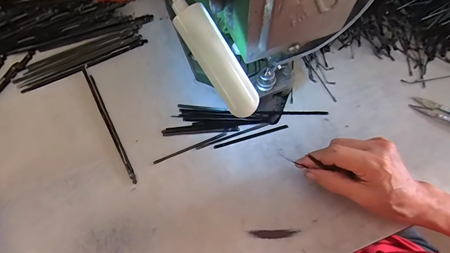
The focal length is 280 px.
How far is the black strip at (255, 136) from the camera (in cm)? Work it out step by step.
Edge pixels: (213, 147), (288, 125)
True size ≈ 10.0 cm
Size in the image = √((288 - 213)² + (147 - 125)²) = 78 px
Distance = focal length × true size / size in the image = 280 × 10.0 / 78 = 35.9 cm
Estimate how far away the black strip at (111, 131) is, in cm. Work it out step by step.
Edge pixels: (84, 66), (135, 184)
True size ≈ 16.9 cm
Size in the image = √((135 - 84)² + (184 - 66)²) = 129 px
Distance = focal length × true size / size in the image = 280 × 16.9 / 129 = 36.7 cm
